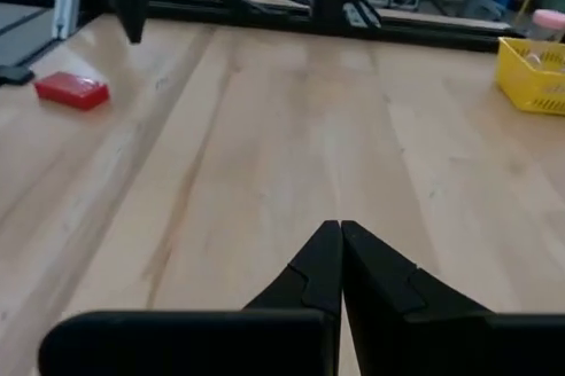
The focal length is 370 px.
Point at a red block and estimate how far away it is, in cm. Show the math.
Location: (64, 88)
Edge pixels: (36, 81), (107, 99)
Size in pixels = sqrt((107 - 36)^2 + (99 - 81)^2) = 73 px
Actual size: about 7.0 cm
Depth = focal length * actual size / size in pixels = 370 * 7.0 / 73 = 35.5 cm
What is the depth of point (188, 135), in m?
0.355
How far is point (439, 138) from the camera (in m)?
0.396
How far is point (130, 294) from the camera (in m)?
0.223
